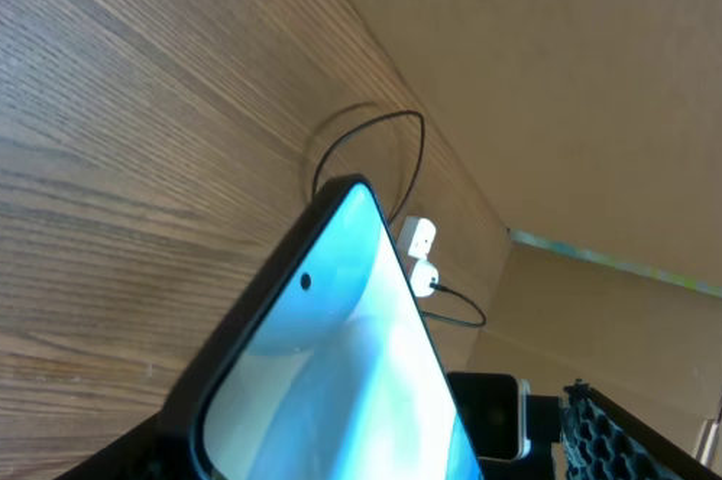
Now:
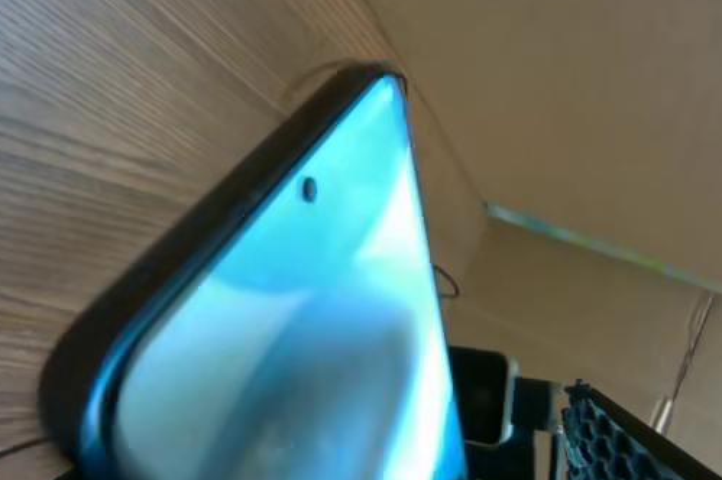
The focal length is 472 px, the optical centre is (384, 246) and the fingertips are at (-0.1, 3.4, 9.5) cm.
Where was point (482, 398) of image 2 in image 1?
[497, 418]
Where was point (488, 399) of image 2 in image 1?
[502, 418]
